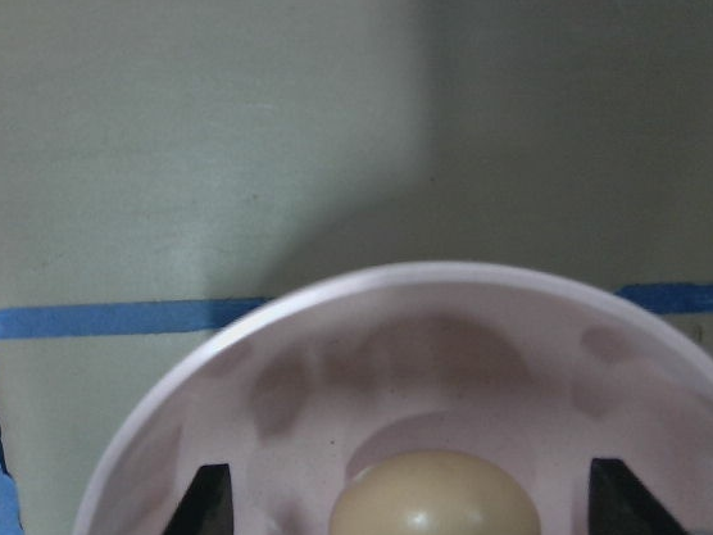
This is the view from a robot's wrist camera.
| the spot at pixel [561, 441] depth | 17.4 centimeters |
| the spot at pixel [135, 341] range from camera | 18.1 centimeters |
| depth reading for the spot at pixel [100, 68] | 16.5 centimeters |
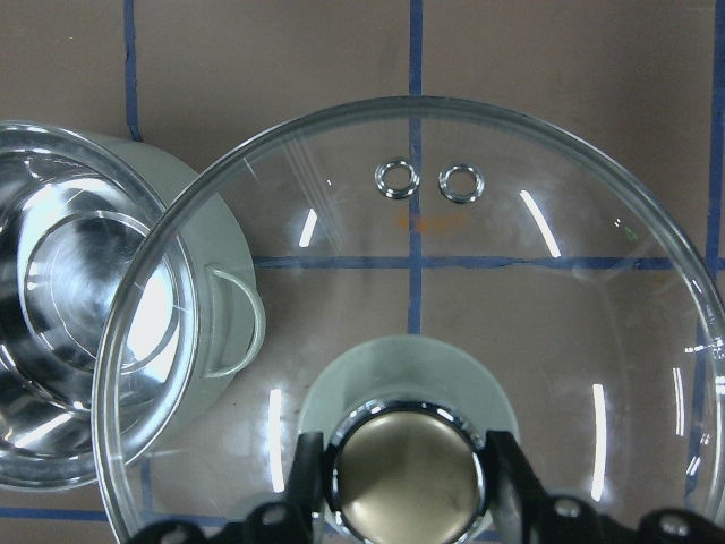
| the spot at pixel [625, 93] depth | 41.4 centimeters |
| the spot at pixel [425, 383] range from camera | 16.4 centimeters |
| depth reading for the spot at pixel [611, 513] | 37.5 centimeters |
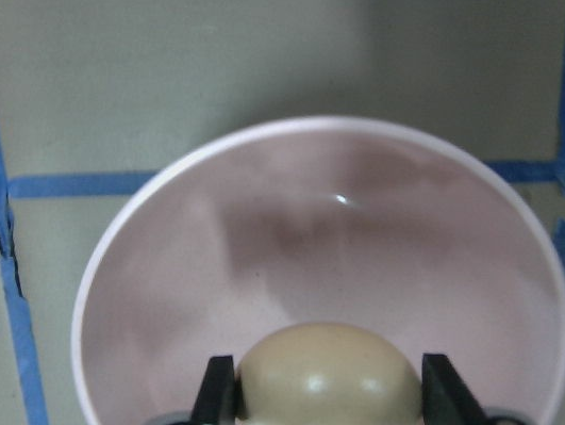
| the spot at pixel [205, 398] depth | 12.9 centimeters |
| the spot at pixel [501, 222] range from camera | 15.1 centimeters |
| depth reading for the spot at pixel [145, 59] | 19.4 centimeters |
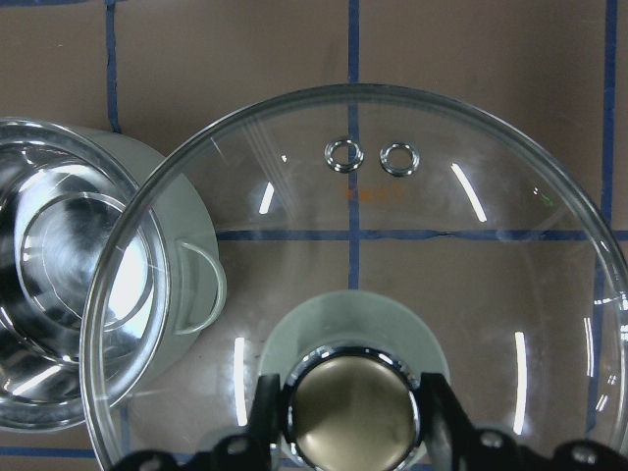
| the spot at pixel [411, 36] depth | 43.1 centimeters |
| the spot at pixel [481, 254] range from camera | 43.2 centimeters |
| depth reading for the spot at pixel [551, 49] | 42.1 centimeters |
